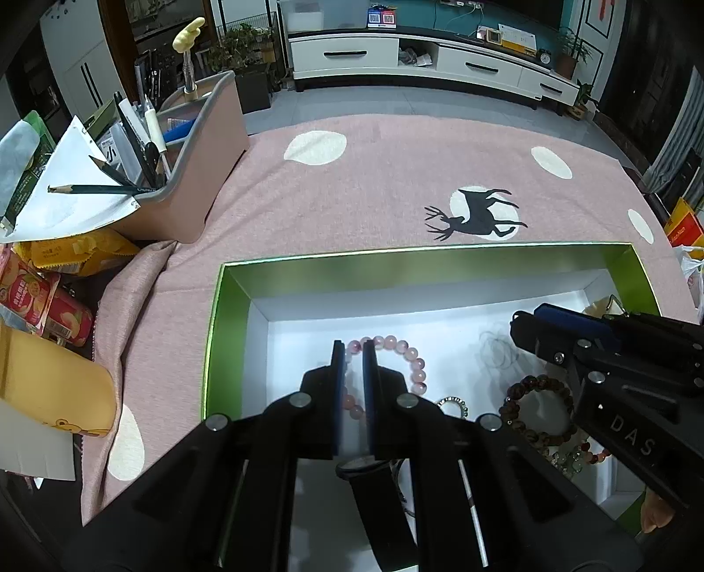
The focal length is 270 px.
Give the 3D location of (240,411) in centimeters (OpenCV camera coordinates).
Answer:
(-5.4, 6.5, 11.2)

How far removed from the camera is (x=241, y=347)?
12.6 centimetres

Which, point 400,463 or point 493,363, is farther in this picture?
point 493,363

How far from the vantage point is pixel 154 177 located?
176mm

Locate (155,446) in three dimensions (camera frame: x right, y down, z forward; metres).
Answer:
(-0.143, 0.122, 0.128)

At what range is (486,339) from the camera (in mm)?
165

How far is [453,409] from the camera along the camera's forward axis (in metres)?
0.14

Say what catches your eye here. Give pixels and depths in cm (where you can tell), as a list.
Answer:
- pink organizer bin (198, 145): 19.1 cm
- yellow pouch (49, 387)
- pink cloth (374, 189): 24.0 cm
- black-strap watch (374, 484): 9.4 cm
- pink bead bracelet (414, 361)
- green box (308, 269): 12.2 cm

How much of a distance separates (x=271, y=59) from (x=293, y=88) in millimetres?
255

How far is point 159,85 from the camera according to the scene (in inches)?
6.75

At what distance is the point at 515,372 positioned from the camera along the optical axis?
0.15 m

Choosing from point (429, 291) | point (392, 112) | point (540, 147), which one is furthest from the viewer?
point (392, 112)

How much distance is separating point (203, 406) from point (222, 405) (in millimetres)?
14

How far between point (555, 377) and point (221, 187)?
347 mm

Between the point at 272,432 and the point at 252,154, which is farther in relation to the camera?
the point at 252,154

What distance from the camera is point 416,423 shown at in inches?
2.68

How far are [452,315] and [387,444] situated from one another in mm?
126

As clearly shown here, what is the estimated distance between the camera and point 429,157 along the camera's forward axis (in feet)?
0.87
